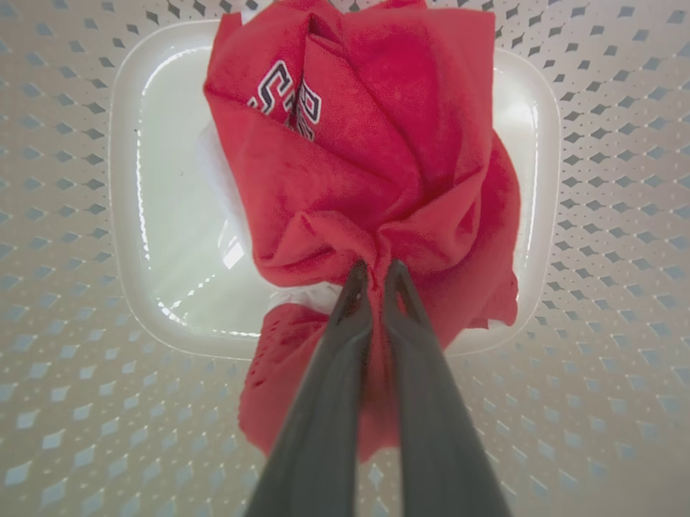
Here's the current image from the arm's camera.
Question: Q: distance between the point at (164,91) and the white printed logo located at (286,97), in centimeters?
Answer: Close to 8.2 centimeters.

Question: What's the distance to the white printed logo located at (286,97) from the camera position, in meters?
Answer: 0.165 meters.

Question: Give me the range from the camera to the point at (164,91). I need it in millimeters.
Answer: Roughly 202 millimeters from the viewpoint.

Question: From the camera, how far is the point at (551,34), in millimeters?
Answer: It's 158 millimeters away.

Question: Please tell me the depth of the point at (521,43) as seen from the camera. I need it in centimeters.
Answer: Its depth is about 17.0 centimeters.

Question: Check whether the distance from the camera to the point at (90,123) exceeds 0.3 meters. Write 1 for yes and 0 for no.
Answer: 0

